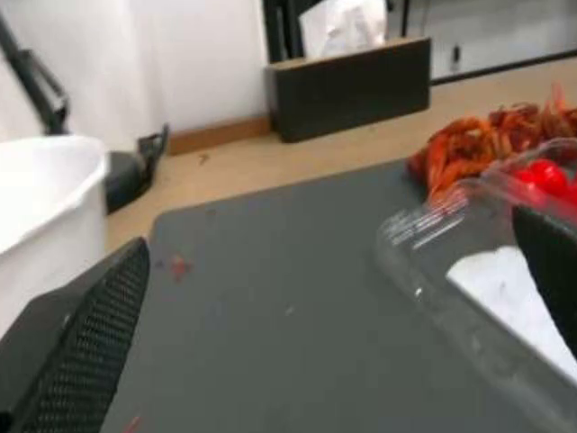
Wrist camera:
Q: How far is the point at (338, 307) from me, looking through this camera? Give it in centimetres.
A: 29.7 cm
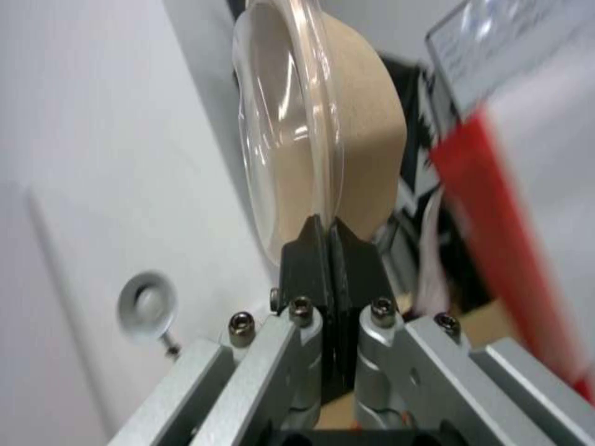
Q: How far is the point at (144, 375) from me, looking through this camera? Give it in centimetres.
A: 109.4 cm
